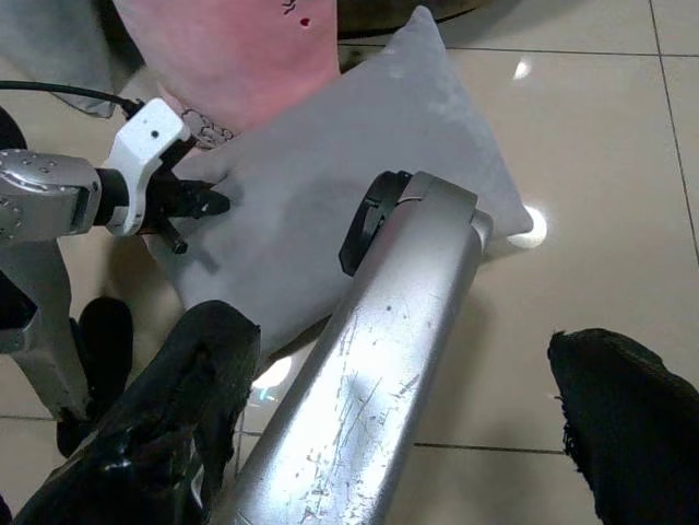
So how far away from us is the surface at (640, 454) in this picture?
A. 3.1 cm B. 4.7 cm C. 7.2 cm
C
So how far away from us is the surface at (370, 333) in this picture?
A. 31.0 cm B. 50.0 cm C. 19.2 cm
C
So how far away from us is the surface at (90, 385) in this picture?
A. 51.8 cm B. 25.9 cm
A
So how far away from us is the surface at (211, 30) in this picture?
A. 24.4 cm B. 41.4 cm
B
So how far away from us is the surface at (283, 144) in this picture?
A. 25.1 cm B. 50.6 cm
B
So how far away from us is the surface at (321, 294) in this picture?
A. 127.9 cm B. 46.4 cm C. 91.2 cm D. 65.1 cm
B
